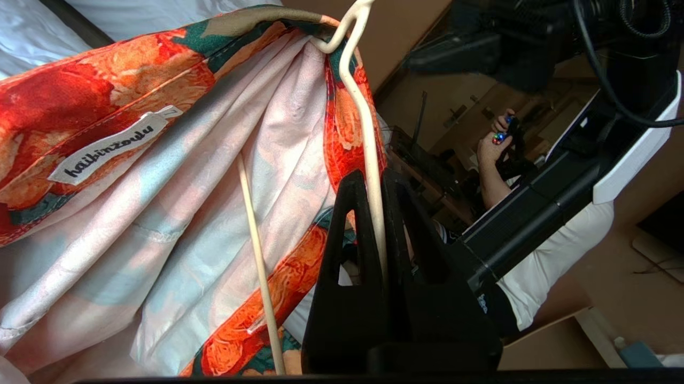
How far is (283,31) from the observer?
138 millimetres

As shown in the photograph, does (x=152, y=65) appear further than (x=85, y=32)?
No

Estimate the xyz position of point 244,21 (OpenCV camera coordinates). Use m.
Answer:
(-0.036, -0.066, 0.128)

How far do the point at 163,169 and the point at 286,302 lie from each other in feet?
0.270

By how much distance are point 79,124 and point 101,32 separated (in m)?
1.290

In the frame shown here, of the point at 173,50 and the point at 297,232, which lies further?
the point at 297,232

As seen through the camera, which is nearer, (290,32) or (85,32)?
(290,32)

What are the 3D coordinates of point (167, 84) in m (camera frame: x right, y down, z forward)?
(-0.061, -0.040, 0.122)

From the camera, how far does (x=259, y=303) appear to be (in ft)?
0.553

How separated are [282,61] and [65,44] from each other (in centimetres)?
65.9

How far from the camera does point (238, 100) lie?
14.3cm

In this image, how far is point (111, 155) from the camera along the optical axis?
12.7 cm

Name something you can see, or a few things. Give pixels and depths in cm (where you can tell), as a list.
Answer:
- hanger (368, 144)
- white neck label (106, 146): 12.3 cm

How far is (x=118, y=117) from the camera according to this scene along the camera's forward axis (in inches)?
4.70

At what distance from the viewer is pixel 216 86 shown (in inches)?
5.48

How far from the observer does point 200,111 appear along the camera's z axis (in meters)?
0.139

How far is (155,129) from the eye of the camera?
0.422 feet

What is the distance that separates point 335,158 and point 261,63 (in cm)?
5.0
